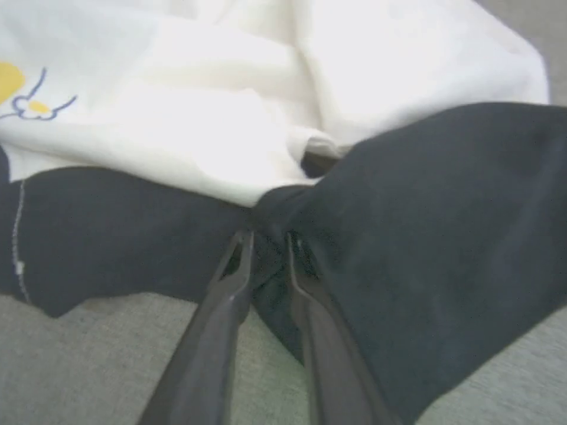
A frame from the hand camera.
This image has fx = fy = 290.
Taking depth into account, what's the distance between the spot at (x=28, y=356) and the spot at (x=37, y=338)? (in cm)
0.8 centimeters
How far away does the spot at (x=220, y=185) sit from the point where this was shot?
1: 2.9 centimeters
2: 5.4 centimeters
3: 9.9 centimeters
3
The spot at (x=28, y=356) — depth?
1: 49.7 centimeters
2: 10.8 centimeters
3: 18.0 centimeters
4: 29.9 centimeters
2
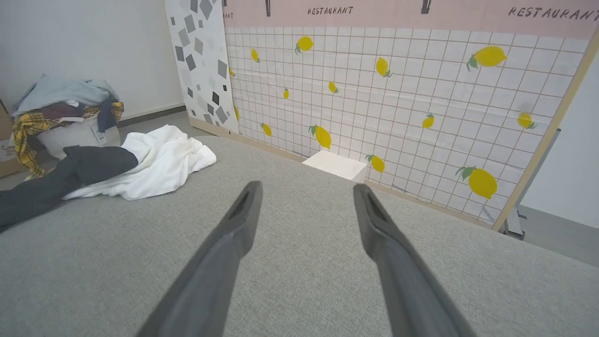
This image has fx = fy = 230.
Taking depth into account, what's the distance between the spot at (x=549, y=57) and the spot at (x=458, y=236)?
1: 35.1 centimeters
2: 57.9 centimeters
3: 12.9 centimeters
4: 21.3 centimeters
2
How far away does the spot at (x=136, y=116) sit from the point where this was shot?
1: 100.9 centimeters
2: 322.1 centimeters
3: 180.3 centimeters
3
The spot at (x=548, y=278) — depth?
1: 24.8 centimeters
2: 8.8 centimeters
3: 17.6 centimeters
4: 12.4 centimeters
1
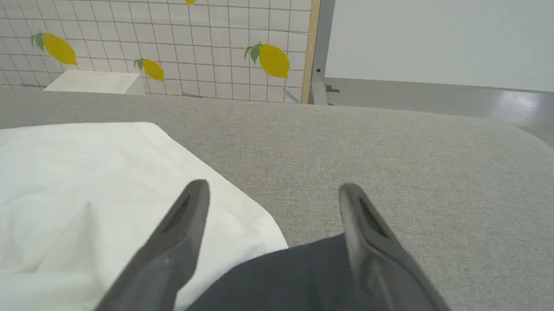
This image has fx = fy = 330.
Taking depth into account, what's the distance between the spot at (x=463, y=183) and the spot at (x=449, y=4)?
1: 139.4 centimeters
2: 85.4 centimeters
2
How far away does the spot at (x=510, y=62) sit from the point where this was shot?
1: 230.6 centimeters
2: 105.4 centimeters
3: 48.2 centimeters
2
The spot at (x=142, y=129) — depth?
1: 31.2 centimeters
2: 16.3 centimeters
1
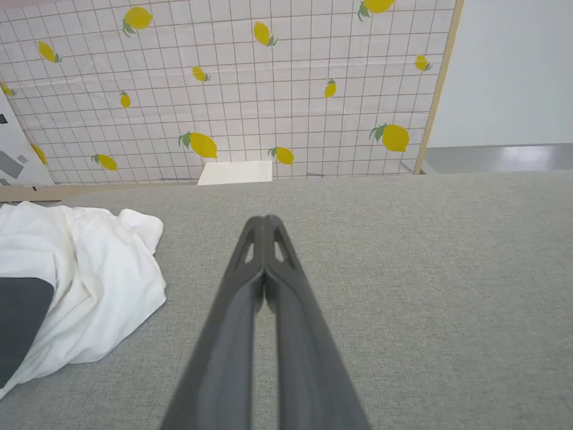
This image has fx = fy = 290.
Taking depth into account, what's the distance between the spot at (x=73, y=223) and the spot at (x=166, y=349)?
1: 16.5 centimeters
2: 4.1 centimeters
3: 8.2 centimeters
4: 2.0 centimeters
1
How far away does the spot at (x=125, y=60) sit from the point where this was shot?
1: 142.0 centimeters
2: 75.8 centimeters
2
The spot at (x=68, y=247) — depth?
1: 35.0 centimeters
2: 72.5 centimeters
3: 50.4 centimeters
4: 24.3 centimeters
4
